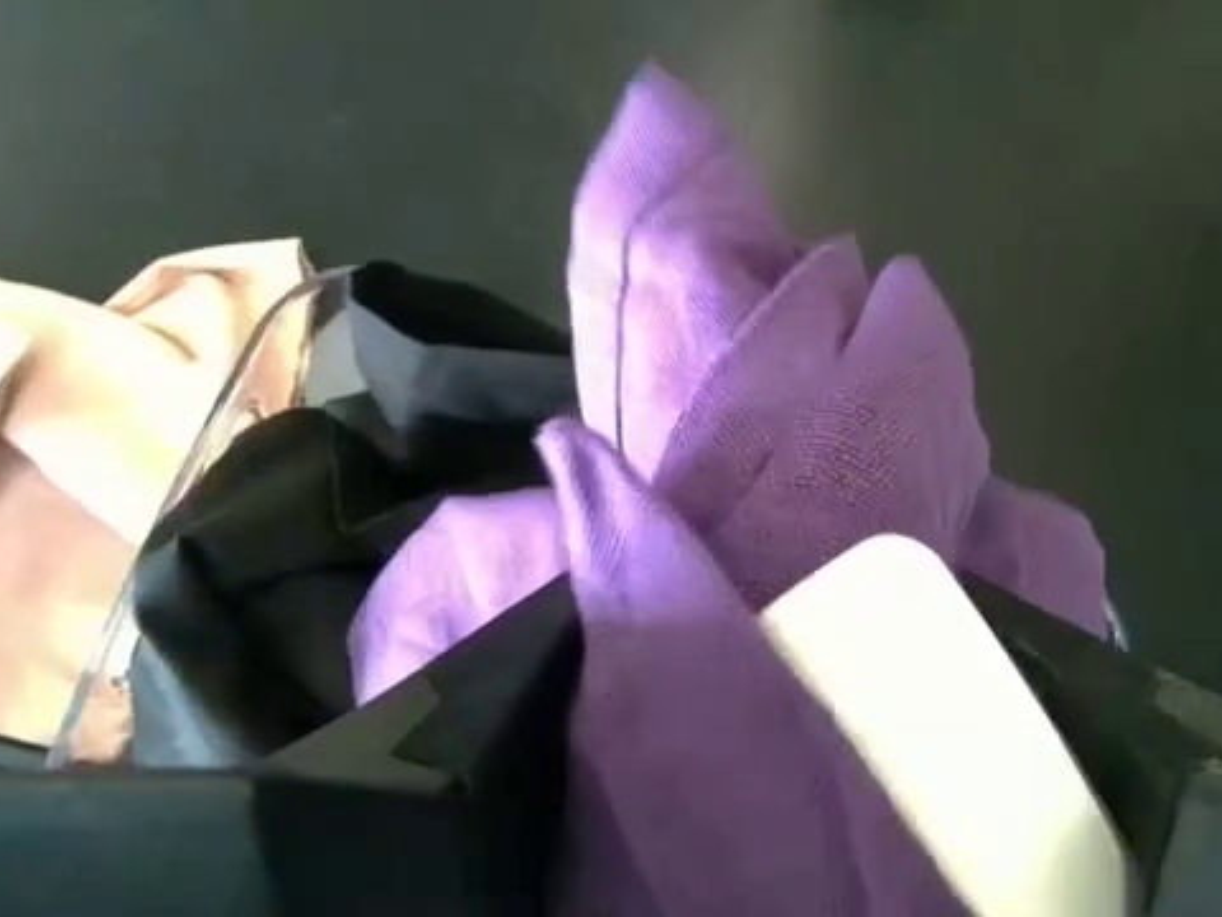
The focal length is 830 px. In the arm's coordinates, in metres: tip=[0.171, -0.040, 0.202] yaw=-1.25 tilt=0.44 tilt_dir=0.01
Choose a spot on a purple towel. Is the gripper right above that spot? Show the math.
Purple towel: at (757, 421)
Where the gripper would land: (775, 610)
Offset right in the picture ≈ -0.004 m
Offset up in the picture ≈ 0.023 m
Picture right, in the arm's axes = (cos(yaw), sin(yaw)) = (cos(-1.25), sin(-1.25)) = (0.315, -0.949)
Picture up, in the arm's axes = (-sin(yaw), cos(yaw)) = (0.949, 0.315)
Move = offset right × picture right + offset up × picture up = -0.004 × (0.315, -0.949) + 0.023 × (0.949, 0.315) = (0.021, 0.011) m
Goal = tip + move = (0.171, -0.040) + (0.021, 0.011) = (0.192, -0.029) m
Distance to move = √(0.021² + 0.011²) = 0.024 m
Lined up (within 0.02 m)? 0.024 ≥ 0.02, so no
